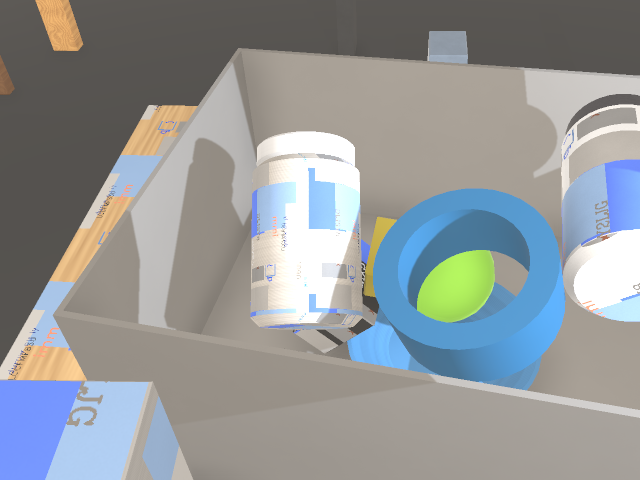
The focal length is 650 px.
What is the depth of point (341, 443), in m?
0.37
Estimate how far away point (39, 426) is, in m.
0.17
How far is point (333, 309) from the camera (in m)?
0.41
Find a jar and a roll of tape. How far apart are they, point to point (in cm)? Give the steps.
Jar: at (306, 233), depth ~ 41.2 cm
Roll of tape: at (455, 234), depth ~ 41.9 cm
Gap in the image plane ~ 9.6 cm
Depth gap = 41.9 - 41.2 = 0.7 cm
Total distance = sqrt(gap in the image plane**2 + depth gap**2) = sqrt(9.6**2 + 0.7**2) = 9.6 cm
